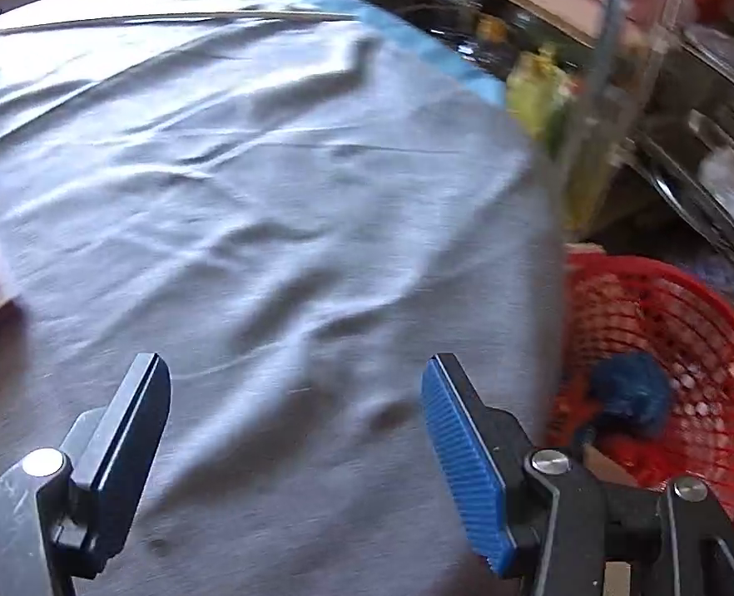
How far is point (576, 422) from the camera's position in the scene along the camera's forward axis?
37.4cm

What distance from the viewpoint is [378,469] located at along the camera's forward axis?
22.3 cm

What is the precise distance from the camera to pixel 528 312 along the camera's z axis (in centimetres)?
27.3

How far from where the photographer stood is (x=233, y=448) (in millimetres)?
222

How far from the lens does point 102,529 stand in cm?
6.8

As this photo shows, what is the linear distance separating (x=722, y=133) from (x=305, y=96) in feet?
2.199

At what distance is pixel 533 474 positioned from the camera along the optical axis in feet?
0.262

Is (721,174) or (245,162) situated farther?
(721,174)

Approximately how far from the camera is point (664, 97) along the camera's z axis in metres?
0.871

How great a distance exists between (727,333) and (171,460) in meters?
0.421

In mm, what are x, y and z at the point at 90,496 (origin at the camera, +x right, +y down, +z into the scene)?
(-42, 33, 69)

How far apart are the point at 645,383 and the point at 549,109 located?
0.530 meters

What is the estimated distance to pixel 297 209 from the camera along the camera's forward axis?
31.4 centimetres

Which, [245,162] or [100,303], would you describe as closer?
[100,303]

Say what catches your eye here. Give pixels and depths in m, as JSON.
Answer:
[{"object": "table", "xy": [275, 227], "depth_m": 0.304}]

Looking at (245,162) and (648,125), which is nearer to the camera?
(245,162)

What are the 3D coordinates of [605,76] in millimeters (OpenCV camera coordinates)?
(320, -272, 569)

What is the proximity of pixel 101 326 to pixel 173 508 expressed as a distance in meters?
0.111
